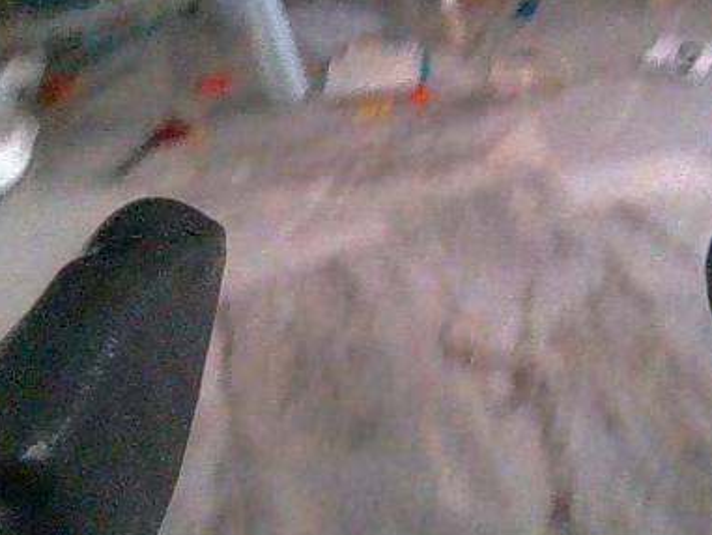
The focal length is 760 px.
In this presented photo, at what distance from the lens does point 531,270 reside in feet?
3.779

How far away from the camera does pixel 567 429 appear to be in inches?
37.58

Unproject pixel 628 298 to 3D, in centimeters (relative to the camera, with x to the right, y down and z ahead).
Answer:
(39.5, 4.5, 108.3)

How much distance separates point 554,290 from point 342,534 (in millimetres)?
457

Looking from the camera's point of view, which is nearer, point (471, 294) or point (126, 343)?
point (126, 343)

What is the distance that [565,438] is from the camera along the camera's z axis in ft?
3.108

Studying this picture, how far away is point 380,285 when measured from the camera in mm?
1180

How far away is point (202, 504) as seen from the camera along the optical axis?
3.194ft

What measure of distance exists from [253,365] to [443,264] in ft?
1.069

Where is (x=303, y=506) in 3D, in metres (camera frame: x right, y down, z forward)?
(-0.060, 0.284, 0.948)

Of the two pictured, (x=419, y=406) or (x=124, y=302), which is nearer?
(x=124, y=302)

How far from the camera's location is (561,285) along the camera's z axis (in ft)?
3.677

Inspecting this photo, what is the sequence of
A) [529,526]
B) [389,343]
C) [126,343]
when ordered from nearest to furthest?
[126,343], [529,526], [389,343]

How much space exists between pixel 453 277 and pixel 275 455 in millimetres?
373

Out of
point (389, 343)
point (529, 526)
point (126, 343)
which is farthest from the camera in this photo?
point (389, 343)

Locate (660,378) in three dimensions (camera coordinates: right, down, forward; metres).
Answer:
(0.398, 0.145, 0.981)

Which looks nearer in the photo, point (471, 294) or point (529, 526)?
point (529, 526)

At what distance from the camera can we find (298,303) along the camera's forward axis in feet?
3.879

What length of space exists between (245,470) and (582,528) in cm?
41.3

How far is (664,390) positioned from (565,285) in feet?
0.713

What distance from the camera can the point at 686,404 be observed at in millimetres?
949

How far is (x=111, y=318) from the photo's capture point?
7.3 centimetres

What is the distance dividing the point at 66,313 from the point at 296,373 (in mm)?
1025
